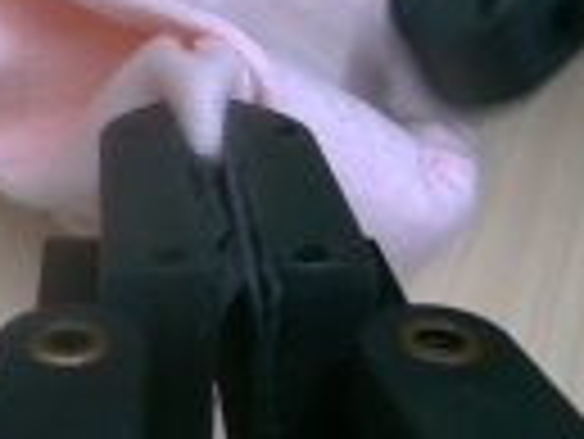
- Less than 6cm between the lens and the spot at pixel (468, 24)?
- No
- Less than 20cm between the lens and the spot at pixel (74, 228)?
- Yes
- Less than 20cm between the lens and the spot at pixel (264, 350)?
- Yes
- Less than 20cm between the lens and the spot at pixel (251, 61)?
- Yes
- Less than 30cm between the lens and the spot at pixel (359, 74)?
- Yes
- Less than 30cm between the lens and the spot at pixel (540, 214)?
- Yes
